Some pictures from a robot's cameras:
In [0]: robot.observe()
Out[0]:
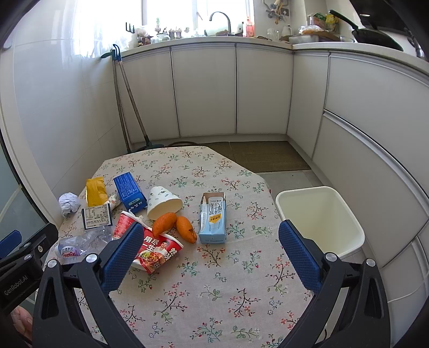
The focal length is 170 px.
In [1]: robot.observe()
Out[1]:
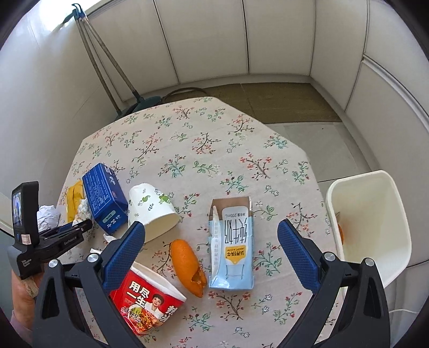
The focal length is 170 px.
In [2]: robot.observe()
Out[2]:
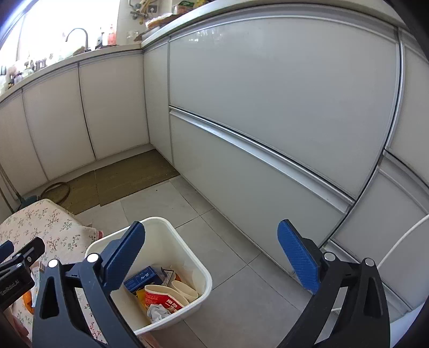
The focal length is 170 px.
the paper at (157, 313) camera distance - 30 centimeters.
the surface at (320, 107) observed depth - 22 centimeters.
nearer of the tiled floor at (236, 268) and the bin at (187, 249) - The bin.
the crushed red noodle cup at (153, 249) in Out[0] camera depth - 27 centimeters.
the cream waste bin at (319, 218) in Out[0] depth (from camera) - 46 centimeters.
